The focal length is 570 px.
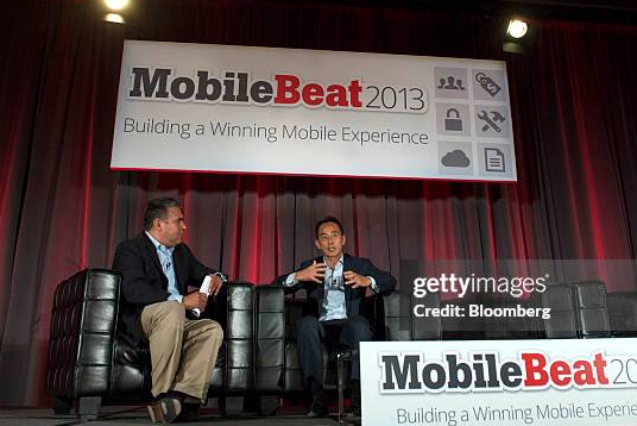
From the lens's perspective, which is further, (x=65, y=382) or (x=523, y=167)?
(x=523, y=167)

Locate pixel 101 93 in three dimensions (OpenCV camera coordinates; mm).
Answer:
(-1319, -727, 3507)

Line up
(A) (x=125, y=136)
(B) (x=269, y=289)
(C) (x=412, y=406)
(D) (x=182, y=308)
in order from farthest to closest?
(A) (x=125, y=136) → (B) (x=269, y=289) → (D) (x=182, y=308) → (C) (x=412, y=406)

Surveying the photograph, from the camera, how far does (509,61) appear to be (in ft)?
12.8

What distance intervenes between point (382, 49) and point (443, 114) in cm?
68

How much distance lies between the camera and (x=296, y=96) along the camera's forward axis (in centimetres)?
342

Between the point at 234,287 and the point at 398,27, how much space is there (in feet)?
7.75

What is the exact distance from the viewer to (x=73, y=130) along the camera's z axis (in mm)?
3414

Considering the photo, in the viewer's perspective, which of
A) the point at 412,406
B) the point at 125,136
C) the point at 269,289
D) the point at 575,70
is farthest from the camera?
the point at 575,70

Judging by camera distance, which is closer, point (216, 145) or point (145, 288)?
point (145, 288)

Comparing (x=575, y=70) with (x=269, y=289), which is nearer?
(x=269, y=289)

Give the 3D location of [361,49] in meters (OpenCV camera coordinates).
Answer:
(0.29, -1.08, 3.77)

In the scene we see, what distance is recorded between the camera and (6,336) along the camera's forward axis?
3018 millimetres

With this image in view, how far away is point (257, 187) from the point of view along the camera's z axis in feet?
11.4

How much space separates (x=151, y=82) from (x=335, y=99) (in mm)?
1081

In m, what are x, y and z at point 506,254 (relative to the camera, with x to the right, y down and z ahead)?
(1.17, 0.25, 3.51)

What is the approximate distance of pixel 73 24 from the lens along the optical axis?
3601 millimetres

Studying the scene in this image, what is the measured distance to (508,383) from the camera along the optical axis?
132cm

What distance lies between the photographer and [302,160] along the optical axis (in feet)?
10.8

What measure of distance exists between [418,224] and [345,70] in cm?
105

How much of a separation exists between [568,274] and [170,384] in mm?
2539

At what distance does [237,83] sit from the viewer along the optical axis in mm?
3410

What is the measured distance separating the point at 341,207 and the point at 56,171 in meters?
1.69
